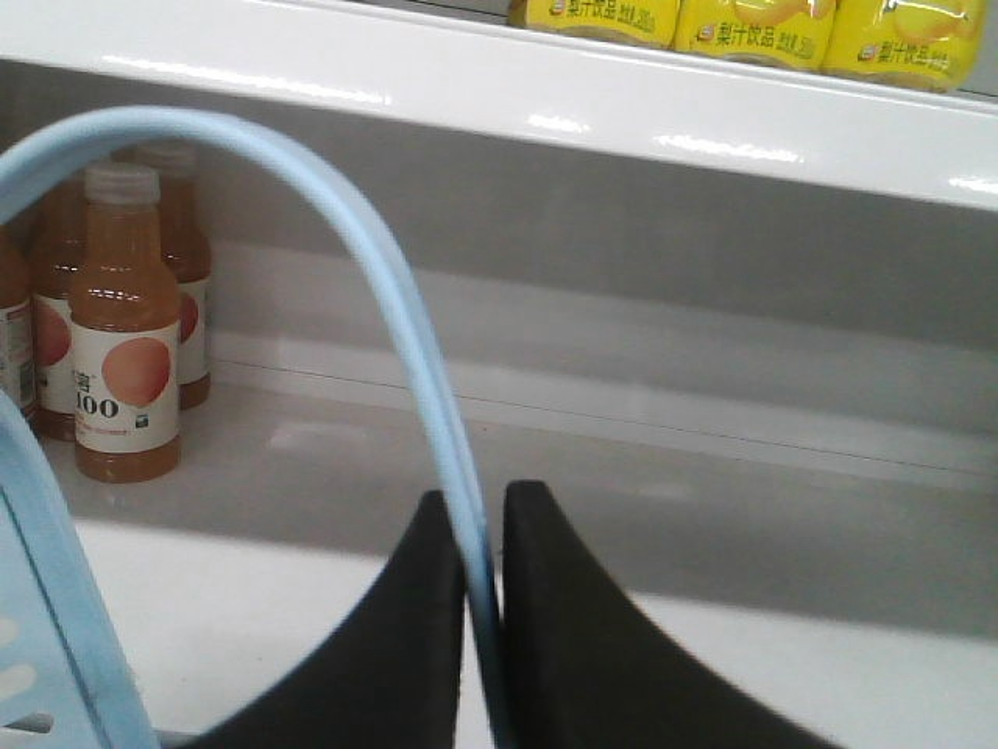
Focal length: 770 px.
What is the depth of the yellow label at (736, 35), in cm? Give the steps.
True size ≈ 5.9 cm
Opposite edges: (675, 35), (828, 35)
Size in the image = 828 − 675 = 153 px
Distance from the camera = focal length × true size ÷ size in the image = 770 × 5.9 ÷ 153 = 29.7 cm
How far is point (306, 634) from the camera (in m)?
0.379
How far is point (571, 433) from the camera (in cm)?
63.2
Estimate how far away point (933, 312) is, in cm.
61.2
